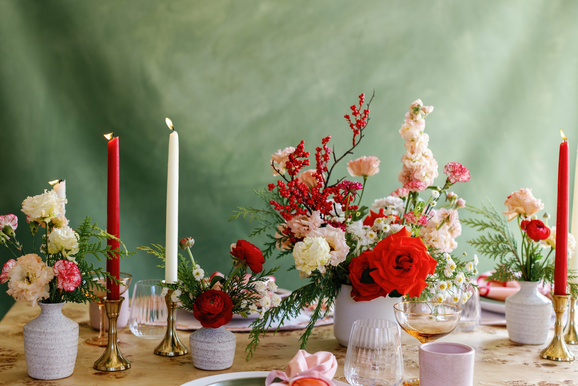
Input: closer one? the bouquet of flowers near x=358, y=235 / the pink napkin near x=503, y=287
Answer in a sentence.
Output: Comparing the bouquet of flowers near x=358, y=235 with the pink napkin near x=503, y=287, the nearer to the camera is the bouquet of flowers.
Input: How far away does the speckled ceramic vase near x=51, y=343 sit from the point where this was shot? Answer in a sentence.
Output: From where the picture was taken, the speckled ceramic vase near x=51, y=343 is about 97.4 cm away.
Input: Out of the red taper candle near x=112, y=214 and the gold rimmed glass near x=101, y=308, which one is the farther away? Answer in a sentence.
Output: Out of the red taper candle near x=112, y=214 and the gold rimmed glass near x=101, y=308, the one further from the camera is the gold rimmed glass.
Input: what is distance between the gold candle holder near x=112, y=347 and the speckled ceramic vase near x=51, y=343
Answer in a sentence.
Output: The distance separating the gold candle holder near x=112, y=347 and the speckled ceramic vase near x=51, y=343 is roughly 9.8 cm.
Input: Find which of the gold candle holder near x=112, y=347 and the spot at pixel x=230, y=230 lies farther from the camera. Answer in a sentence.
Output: Of the gold candle holder near x=112, y=347 and the spot at pixel x=230, y=230, the more distant from the viewpoint is the spot at pixel x=230, y=230.
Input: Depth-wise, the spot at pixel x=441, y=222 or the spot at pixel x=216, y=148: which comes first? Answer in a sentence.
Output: Of the spot at pixel x=441, y=222 and the spot at pixel x=216, y=148, the shallower in depth is the spot at pixel x=441, y=222.
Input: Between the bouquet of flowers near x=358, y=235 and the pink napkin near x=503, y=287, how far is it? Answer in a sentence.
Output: The pink napkin near x=503, y=287 and the bouquet of flowers near x=358, y=235 are 53.3 cm apart.
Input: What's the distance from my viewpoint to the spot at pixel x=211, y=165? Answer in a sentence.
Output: The distance between the lens and the spot at pixel x=211, y=165 is 182.1 cm.
